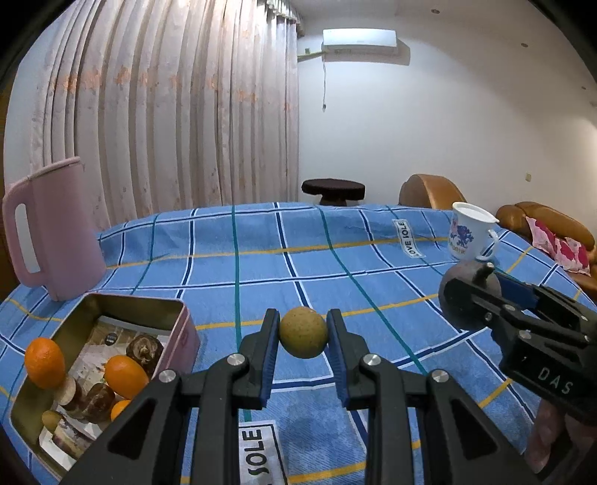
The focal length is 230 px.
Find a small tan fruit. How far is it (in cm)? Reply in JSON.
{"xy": [303, 332], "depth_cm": 10.5}
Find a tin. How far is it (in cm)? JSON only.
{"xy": [149, 304], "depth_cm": 18.7}
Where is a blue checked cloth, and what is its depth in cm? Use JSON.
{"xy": [261, 269], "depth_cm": 32.8}
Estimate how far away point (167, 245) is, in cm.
35.0
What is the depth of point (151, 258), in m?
0.337
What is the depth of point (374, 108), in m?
2.002
